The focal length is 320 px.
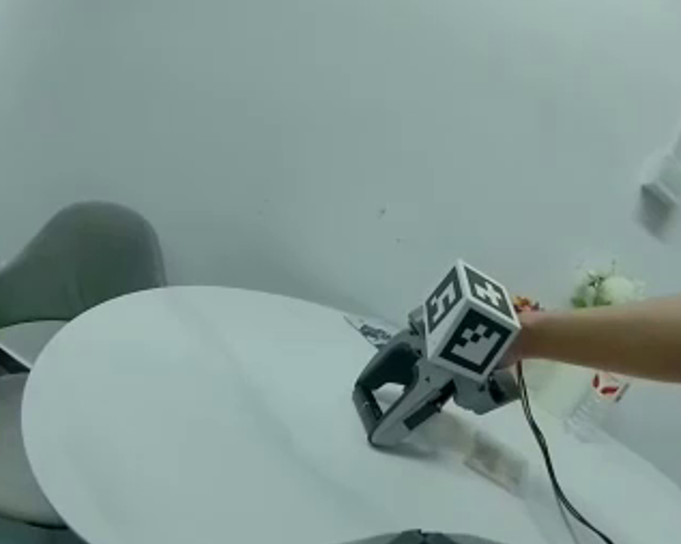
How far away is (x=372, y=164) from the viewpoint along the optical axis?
69.3cm

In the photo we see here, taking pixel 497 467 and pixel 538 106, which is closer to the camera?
pixel 497 467

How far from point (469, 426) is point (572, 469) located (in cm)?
20.4

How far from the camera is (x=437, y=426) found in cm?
37.6

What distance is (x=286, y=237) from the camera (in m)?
0.744

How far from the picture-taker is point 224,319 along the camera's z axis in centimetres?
48.0

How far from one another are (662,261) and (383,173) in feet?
2.235

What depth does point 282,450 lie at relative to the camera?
0.873ft

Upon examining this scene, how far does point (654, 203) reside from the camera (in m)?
0.552

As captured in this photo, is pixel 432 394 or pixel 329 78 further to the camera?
pixel 329 78

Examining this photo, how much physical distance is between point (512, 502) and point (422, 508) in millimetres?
129

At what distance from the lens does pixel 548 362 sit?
1.979 ft

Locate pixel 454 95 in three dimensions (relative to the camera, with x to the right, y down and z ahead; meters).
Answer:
(0.214, -0.375, 0.645)

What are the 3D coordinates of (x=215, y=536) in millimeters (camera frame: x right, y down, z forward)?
(-94, 165, 169)

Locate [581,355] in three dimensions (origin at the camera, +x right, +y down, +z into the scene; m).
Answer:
(0.235, 0.071, 0.256)

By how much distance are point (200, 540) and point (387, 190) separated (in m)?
0.655

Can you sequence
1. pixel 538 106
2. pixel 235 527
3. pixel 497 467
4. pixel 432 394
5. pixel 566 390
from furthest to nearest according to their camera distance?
1. pixel 538 106
2. pixel 566 390
3. pixel 497 467
4. pixel 432 394
5. pixel 235 527

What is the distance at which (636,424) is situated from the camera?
56.1cm

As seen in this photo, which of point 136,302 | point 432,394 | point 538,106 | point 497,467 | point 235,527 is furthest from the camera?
point 538,106

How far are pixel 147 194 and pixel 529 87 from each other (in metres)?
0.889

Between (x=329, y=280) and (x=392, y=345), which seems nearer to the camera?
(x=392, y=345)

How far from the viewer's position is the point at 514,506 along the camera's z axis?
0.258m

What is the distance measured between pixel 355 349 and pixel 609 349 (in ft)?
1.245
